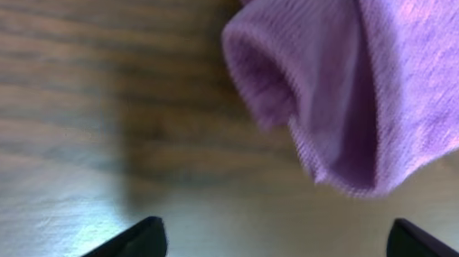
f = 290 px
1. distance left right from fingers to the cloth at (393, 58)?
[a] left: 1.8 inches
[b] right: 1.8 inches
b
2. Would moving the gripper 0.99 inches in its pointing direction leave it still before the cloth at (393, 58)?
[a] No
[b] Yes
b
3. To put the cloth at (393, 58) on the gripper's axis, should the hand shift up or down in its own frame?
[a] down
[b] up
b
